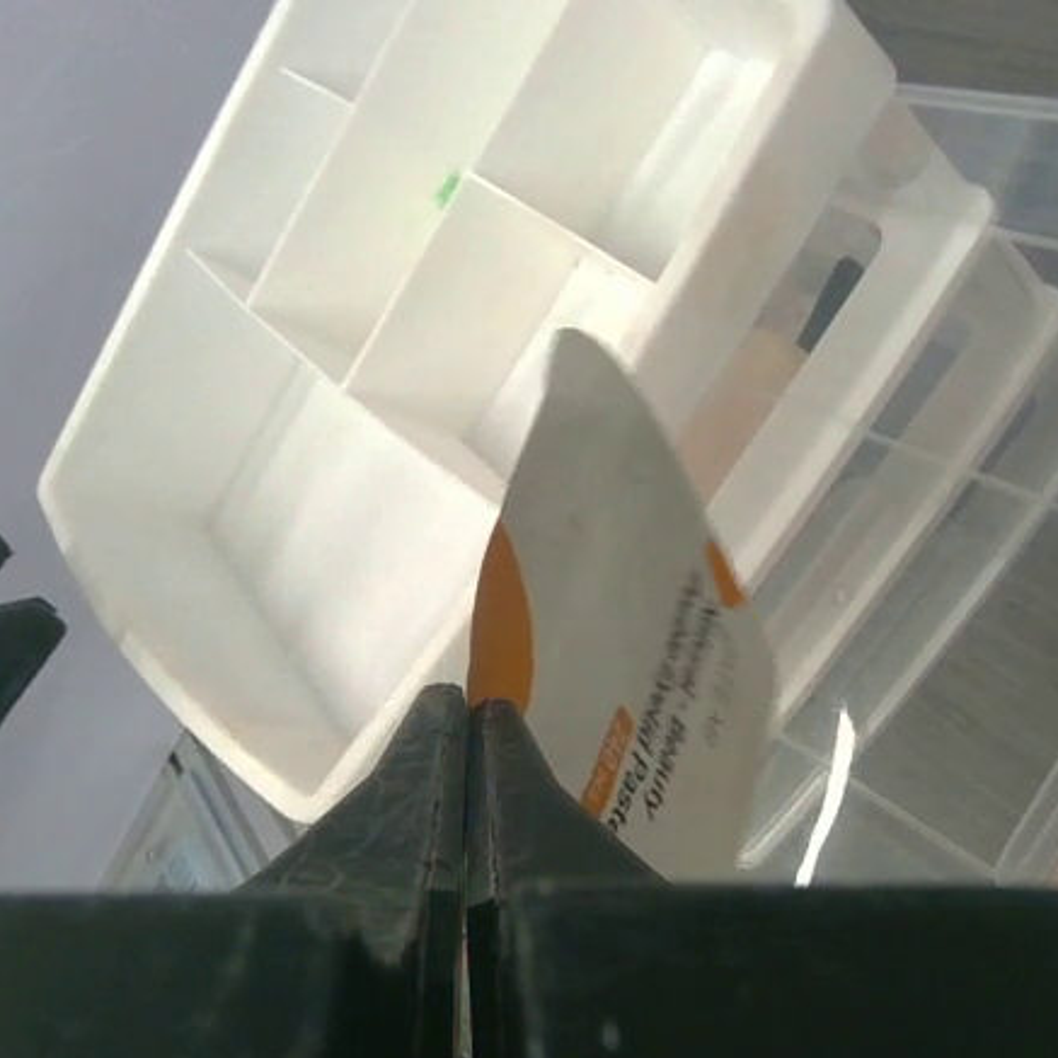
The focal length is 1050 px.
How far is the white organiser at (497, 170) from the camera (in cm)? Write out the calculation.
True span ~ 23.9 cm
Edge pixels: (145, 679), (889, 67)
Span in the image = sqrt((889 - 145)**2 + (679 - 67)**2) = 963 px
Distance = focal length * true span / span in the image = 1050 * 23.9 / 963 = 26.1 cm
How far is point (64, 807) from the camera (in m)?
0.743
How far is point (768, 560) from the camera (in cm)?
28.7
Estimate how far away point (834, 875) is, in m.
0.404
